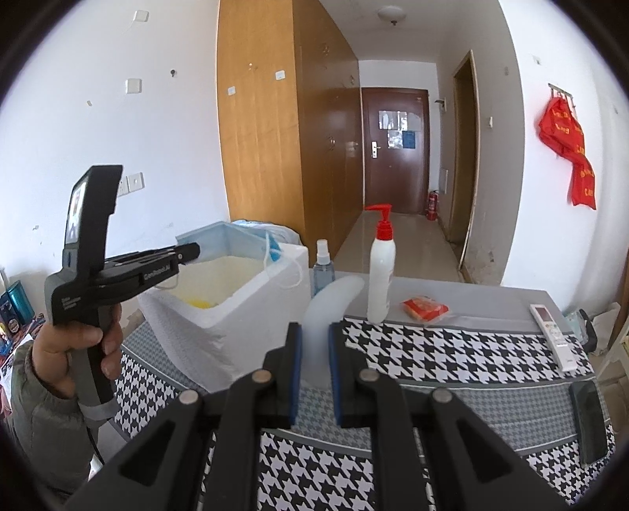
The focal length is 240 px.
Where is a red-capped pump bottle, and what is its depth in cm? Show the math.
Pixel: (381, 271)
Edge pixels: (369, 263), (395, 263)
Size in the image = 395 - 369 = 26 px
True size ≈ 4.0 cm
Distance = focal length · true size / size in the image = 240 · 4.0 / 26 = 36.9 cm
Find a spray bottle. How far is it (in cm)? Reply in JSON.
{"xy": [324, 267], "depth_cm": 42.3}
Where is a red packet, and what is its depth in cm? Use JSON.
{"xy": [427, 307], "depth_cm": 39.2}
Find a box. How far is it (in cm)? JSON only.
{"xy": [244, 315], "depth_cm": 21.2}
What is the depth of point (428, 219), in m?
3.35
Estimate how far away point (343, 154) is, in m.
2.24
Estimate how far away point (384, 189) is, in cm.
356.3
